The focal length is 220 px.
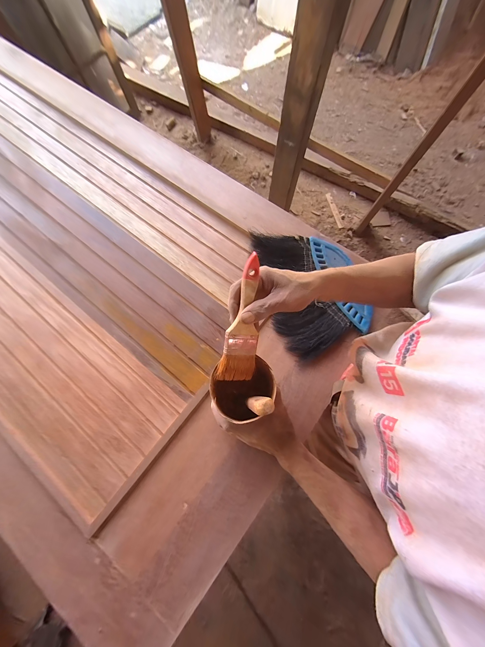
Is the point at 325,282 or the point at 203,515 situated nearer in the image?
the point at 325,282

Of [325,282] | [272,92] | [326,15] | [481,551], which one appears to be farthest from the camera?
[272,92]

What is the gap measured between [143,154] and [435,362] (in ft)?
2.725

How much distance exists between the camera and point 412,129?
1.744 metres

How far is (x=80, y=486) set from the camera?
1.355 feet

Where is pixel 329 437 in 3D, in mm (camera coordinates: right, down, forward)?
(190, 249, 475)

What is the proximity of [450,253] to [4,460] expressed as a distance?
82.6 centimetres

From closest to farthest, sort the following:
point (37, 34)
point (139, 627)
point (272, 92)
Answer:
point (139, 627), point (37, 34), point (272, 92)

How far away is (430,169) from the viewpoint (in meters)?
1.624

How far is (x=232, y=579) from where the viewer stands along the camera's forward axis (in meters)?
1.033

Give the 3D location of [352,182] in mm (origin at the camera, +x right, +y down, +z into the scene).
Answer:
(770, -990, 1527)

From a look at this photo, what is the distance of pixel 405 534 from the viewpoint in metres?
0.220

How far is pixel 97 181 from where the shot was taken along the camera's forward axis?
2.040 ft

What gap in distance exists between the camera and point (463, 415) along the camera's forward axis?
16.7 cm

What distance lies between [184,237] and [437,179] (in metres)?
2.078

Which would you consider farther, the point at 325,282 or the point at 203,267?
the point at 203,267

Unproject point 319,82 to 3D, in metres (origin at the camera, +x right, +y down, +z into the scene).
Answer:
(0.257, -0.810, 0.731)

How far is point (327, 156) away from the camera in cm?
131.0

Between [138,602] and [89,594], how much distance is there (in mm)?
83

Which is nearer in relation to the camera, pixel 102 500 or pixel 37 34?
pixel 102 500

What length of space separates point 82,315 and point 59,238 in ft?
0.769

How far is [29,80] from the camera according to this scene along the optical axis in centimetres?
73.5

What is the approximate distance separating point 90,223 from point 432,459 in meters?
0.791
